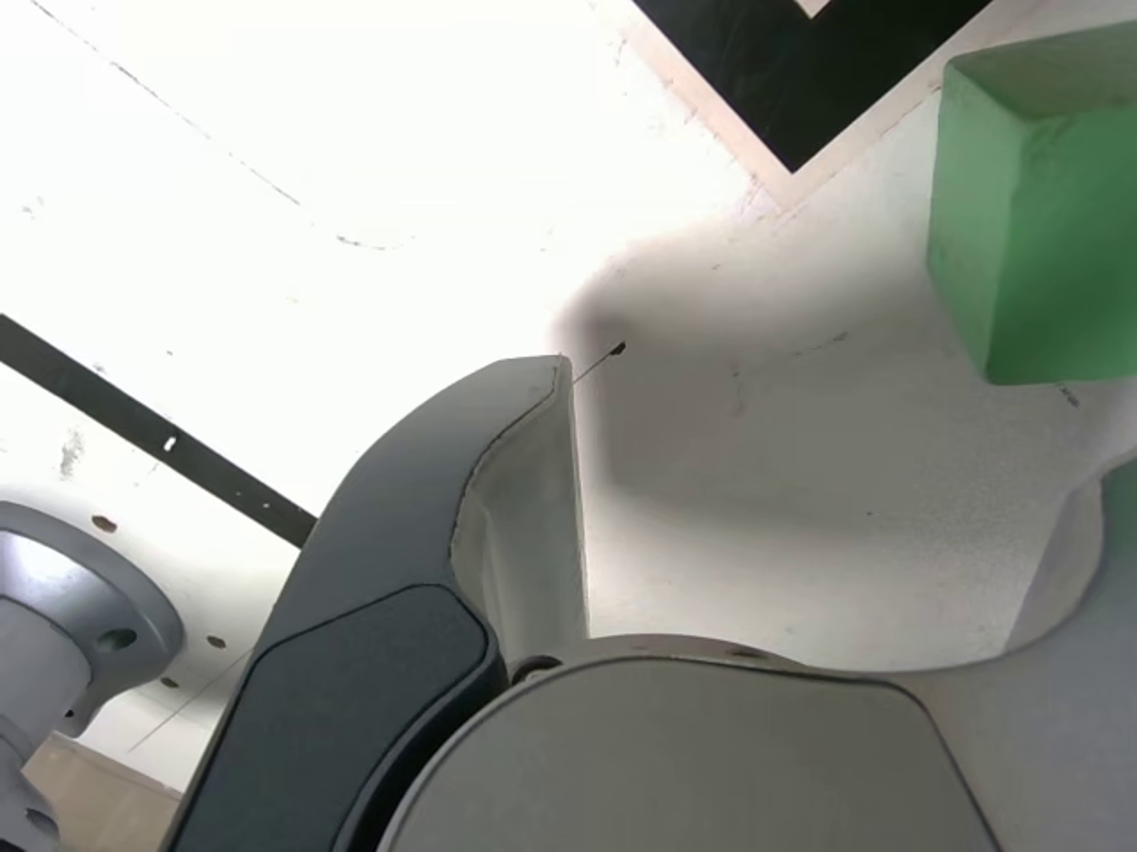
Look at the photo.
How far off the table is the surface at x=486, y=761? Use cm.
11.3 cm.
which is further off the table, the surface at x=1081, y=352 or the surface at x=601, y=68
The surface at x=1081, y=352.
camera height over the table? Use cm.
13.7 cm.
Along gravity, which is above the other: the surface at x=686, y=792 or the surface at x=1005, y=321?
The surface at x=686, y=792.
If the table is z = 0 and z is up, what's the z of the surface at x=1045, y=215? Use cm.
4.1 cm.
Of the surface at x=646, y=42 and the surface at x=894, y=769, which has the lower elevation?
The surface at x=646, y=42.
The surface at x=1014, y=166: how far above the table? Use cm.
4.0 cm.
